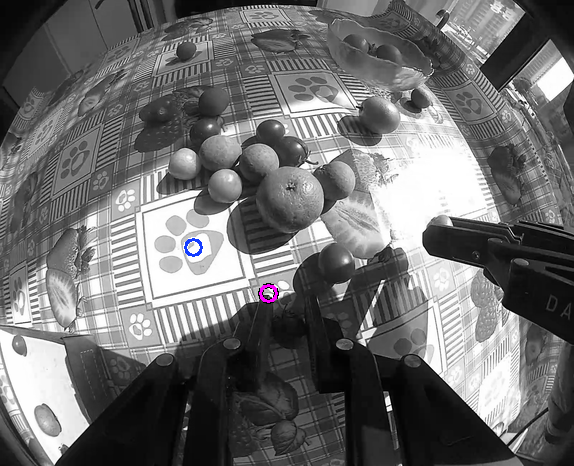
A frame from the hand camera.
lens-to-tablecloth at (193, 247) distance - 5 in
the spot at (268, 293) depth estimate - 5 in
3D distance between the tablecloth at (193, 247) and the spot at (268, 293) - 2 in
